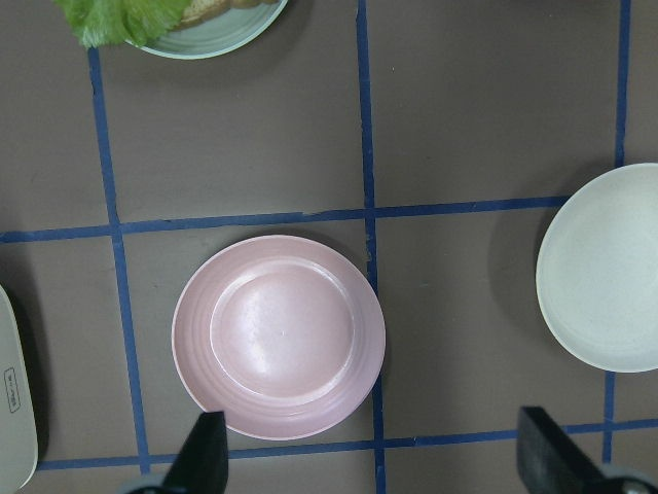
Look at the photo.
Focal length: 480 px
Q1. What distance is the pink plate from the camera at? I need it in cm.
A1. 47.5 cm.

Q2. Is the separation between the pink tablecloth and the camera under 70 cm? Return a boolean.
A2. I don't see a pink tablecloth.

